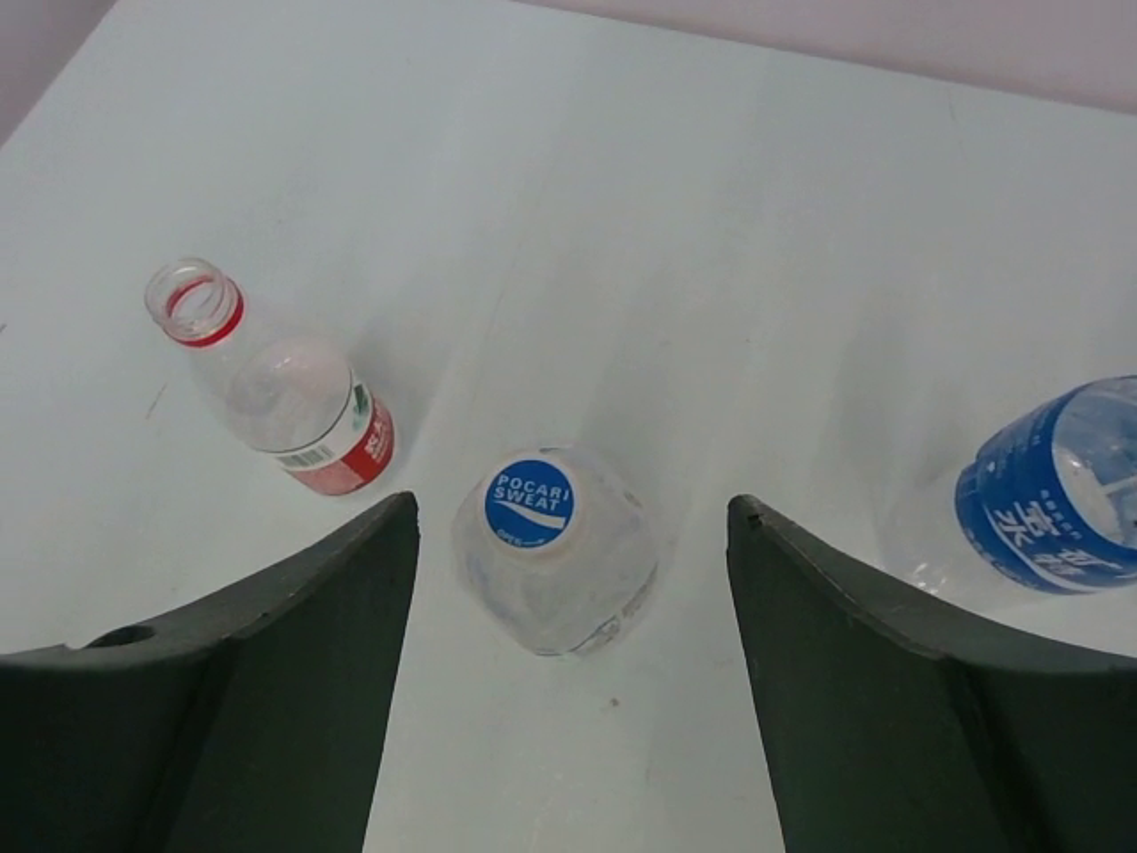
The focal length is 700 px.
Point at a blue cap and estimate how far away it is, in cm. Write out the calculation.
Location: (530, 496)
Edges: (529, 457), (529, 548)
Apparent size = 548 - 457 = 91 px
Actual size: about 2.5 cm
Distance = focal length * actual size / apparent size = 700 * 2.5 / 91 = 19.2 cm
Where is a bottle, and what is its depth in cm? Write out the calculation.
Location: (286, 391)
Edges: (230, 428), (301, 328)
Apparent size = sqrt((301 - 230)^2 + (428 - 328)^2) = 123 px
Actual size: about 5.4 cm
Distance = focal length * actual size / apparent size = 700 * 5.4 / 123 = 30.7 cm
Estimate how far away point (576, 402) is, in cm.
40.9
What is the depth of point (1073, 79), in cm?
44.3
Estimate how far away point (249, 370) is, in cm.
28.3
